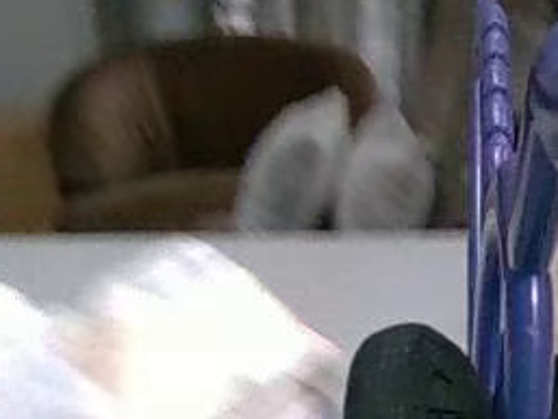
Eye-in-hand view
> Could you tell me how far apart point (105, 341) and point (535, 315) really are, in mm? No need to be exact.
383 mm
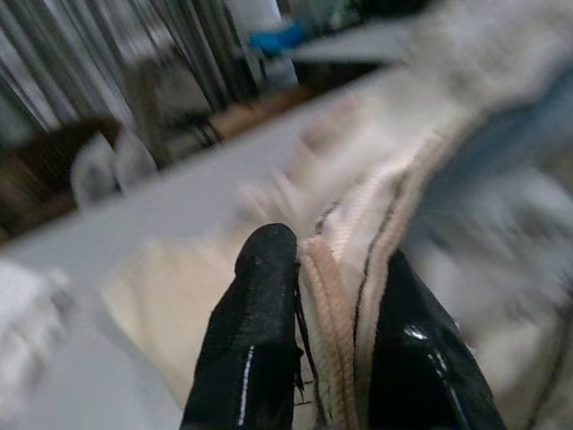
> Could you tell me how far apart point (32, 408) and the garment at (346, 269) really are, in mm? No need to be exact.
397 mm
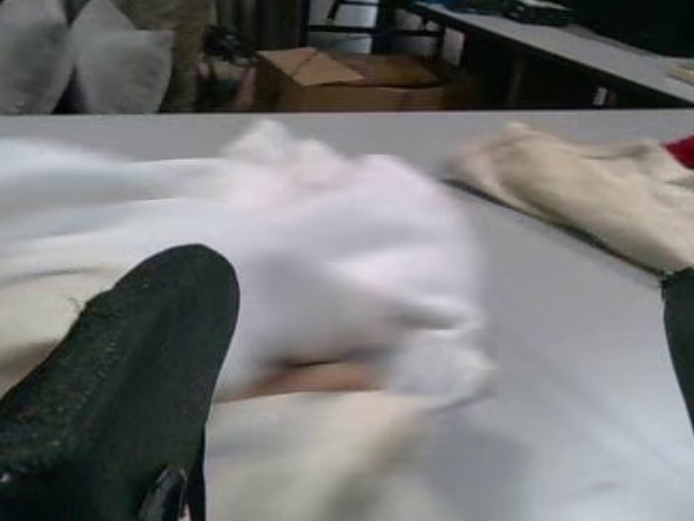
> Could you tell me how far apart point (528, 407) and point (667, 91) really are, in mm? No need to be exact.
887 mm
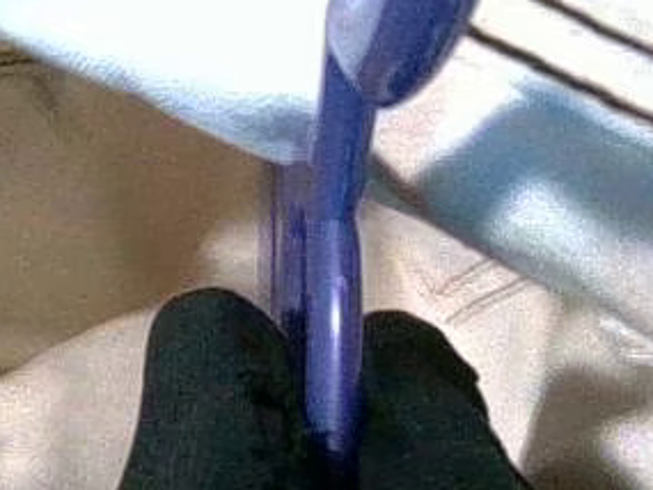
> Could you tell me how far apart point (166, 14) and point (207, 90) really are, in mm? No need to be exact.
9 mm
